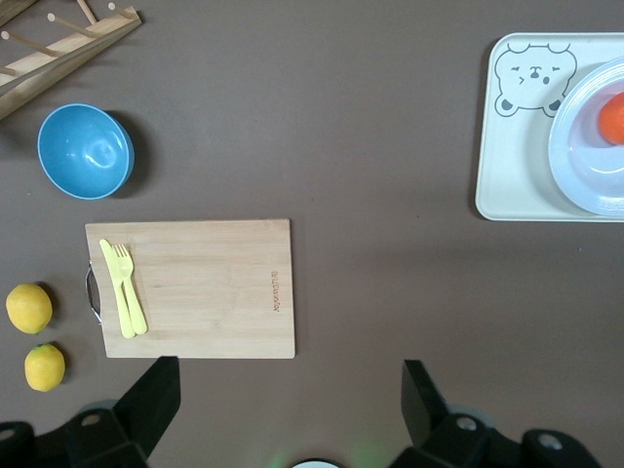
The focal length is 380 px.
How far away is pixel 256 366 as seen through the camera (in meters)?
0.659

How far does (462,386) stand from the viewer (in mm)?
651

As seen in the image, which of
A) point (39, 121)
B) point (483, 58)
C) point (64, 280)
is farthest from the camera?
point (64, 280)

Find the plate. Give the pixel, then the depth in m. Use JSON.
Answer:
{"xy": [583, 146], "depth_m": 0.559}

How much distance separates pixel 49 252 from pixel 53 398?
0.280m

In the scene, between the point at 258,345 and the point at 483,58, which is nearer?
the point at 483,58

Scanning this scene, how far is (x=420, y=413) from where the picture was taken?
12.3 centimetres

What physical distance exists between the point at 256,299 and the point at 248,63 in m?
0.364

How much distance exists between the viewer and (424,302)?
24.52 inches

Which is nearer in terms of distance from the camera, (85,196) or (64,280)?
(85,196)

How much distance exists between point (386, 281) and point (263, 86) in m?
0.358

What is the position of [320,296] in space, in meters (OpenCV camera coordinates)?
(0.009, 0.097, 0.628)

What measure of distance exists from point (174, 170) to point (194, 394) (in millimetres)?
397

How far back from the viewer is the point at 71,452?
0.302 feet

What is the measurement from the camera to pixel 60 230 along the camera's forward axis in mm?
619

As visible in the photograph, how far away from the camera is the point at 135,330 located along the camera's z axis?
24.81 inches

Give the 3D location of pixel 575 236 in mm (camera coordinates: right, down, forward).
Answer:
(410, -3, 589)

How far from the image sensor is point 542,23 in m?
0.529
